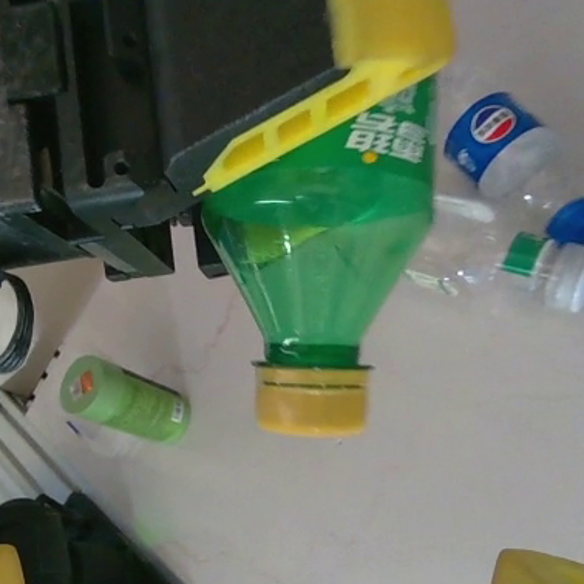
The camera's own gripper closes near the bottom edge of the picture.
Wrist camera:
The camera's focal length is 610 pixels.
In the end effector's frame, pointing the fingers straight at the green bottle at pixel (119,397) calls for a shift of 10.5 cm left and 16.6 cm down.
